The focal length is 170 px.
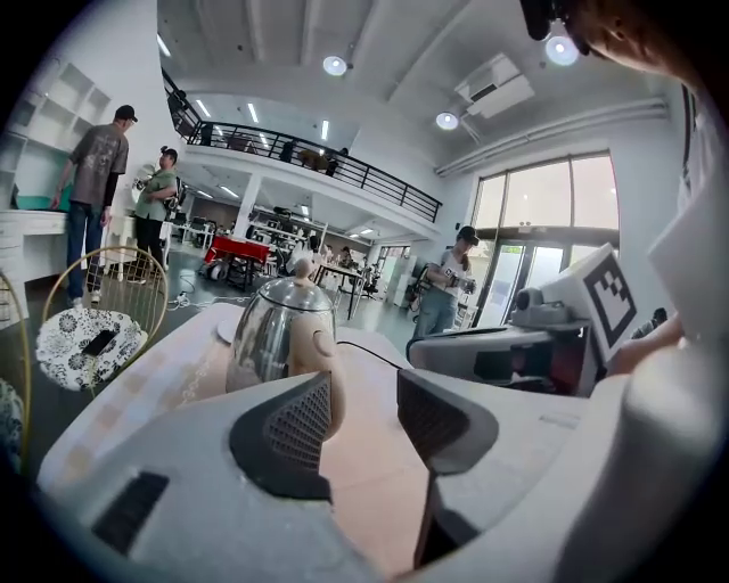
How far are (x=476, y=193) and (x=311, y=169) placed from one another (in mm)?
4461

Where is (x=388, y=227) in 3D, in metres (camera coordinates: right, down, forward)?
(0.737, -1.878, 5.045)

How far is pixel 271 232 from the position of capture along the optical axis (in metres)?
3.783

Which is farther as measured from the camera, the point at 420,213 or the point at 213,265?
the point at 420,213

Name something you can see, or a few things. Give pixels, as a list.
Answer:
- handle (333,380)

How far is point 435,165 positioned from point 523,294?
608.2 cm

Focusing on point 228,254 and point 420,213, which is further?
point 420,213

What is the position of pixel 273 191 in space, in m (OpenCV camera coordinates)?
(-2.430, -2.596, 3.941)

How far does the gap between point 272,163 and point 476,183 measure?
5202 millimetres

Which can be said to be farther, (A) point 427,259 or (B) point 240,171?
(A) point 427,259

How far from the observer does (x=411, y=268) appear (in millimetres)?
5357

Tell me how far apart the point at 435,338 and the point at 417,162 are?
576.6 centimetres

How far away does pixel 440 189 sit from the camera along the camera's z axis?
185.56 inches

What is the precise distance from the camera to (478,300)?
11.778 feet

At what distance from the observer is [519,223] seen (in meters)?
2.847

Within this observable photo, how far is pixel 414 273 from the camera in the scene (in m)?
5.305

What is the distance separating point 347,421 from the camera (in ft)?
0.802

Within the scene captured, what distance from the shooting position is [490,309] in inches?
131.20
